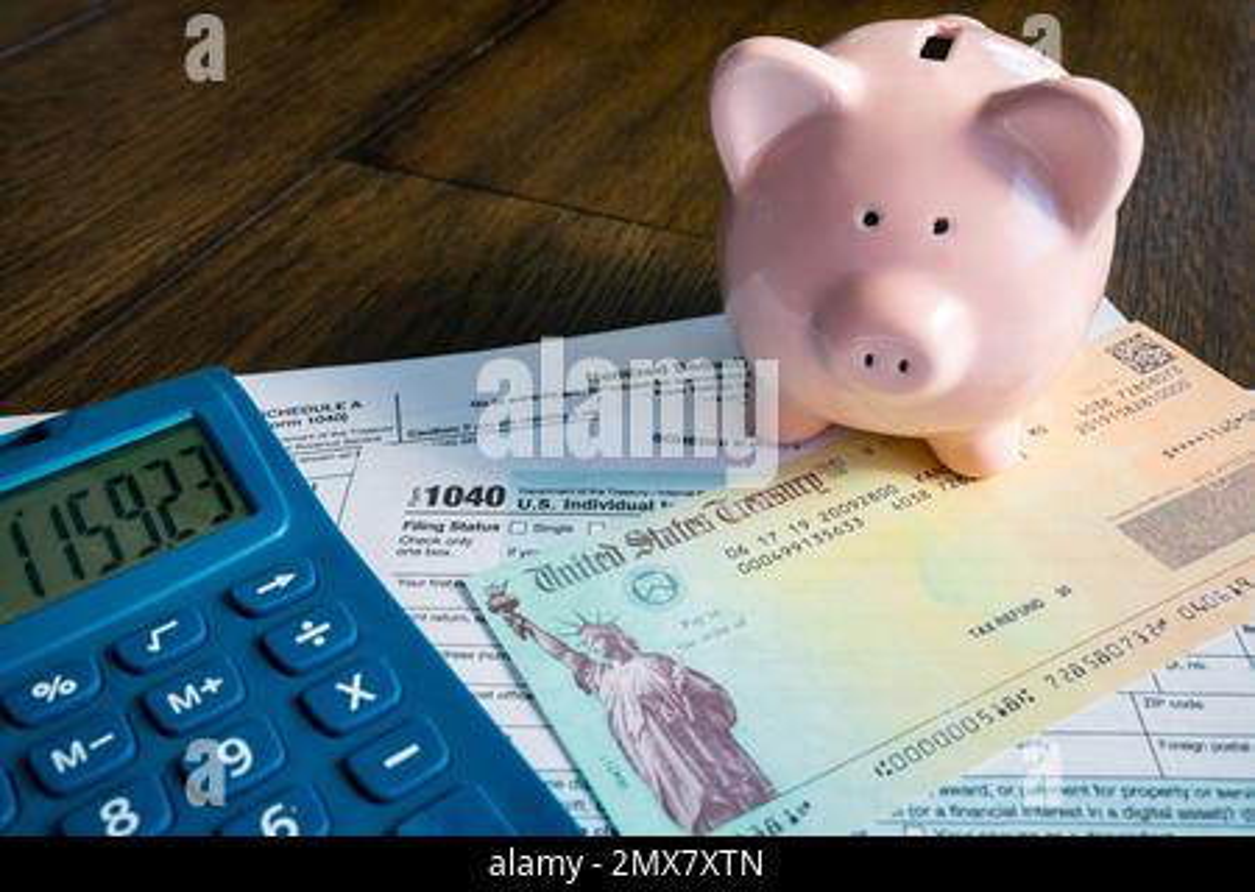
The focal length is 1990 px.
1. How much distance separates the camera from the pink piggy bank located at (918, 224)? Roughly is fine.
417 mm
2. Across, is the pink piggy bank located at (918, 224) bigger than 70 mm? True or false?
true
3. what depth is the minus button located at (400, 762) at
Roughly is fine.
391 mm
4. If you measured the minus button located at (400, 762) with a tape, what would you get along its longest side? Roughly is fine.
19 mm
